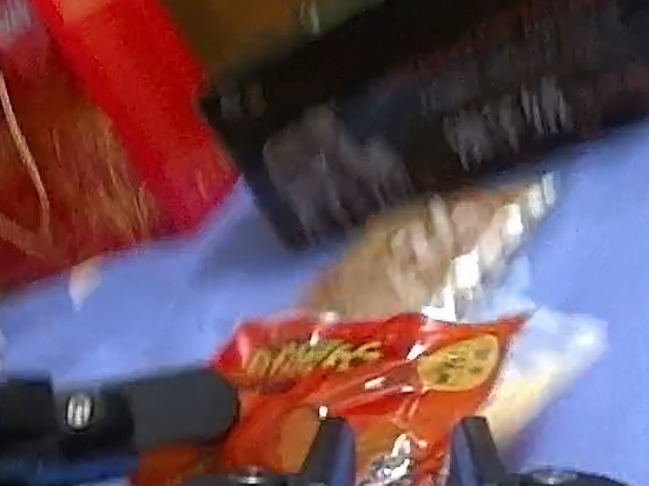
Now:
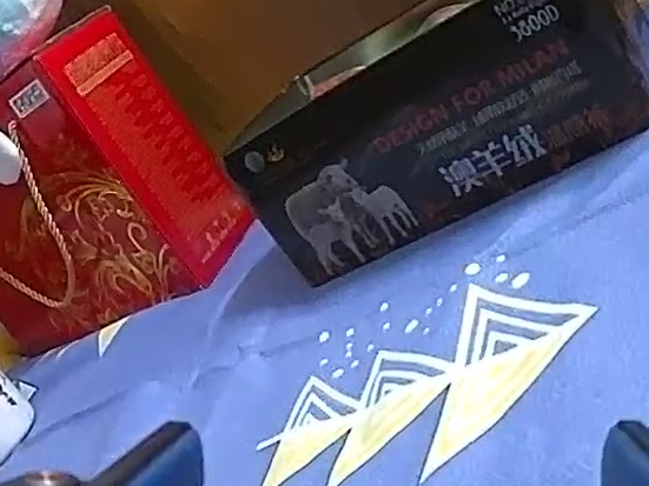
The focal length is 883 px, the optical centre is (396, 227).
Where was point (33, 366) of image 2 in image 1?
[6, 303]
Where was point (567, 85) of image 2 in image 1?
[603, 38]
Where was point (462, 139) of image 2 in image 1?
[473, 93]
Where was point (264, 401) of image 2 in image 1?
hidden
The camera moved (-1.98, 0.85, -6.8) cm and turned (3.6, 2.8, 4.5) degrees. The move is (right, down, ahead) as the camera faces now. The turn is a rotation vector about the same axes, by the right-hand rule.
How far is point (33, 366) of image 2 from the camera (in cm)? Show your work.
Same point in image 1: (6, 303)
Lens distortion: too large to triangulate
Estimated depth ~ 63.8 cm
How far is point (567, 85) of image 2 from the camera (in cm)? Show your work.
Same point in image 1: (603, 38)
Lens distortion: too large to triangulate
Estimated depth ~ 36.8 cm
